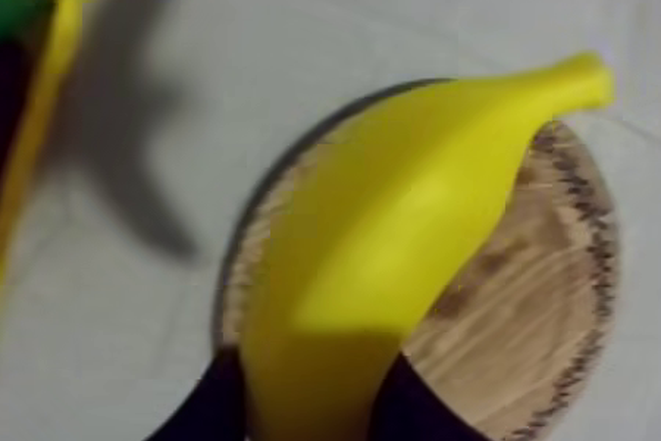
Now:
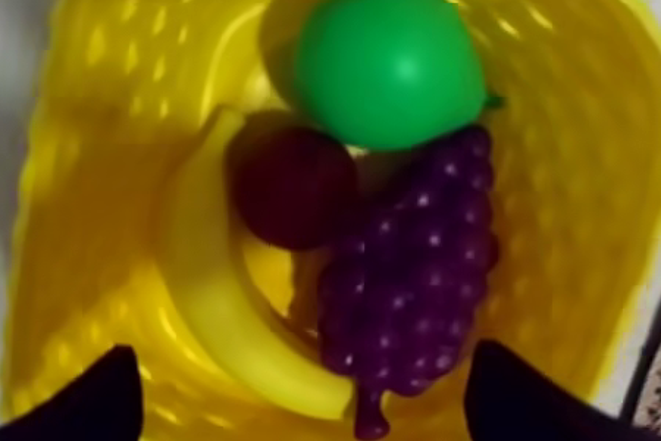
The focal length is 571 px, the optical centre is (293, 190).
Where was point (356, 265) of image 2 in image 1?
out of view
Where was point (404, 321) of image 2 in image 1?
out of view
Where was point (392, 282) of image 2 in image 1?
out of view
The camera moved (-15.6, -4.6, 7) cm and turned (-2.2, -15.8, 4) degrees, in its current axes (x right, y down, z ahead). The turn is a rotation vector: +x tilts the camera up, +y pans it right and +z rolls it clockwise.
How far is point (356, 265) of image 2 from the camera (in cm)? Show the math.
Match in image 1: out of view, so can't triangulate
Estimated depth ≈ 22.3 cm
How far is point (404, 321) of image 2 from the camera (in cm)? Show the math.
Match in image 1: out of view, so can't triangulate
Estimated depth ≈ 21.3 cm
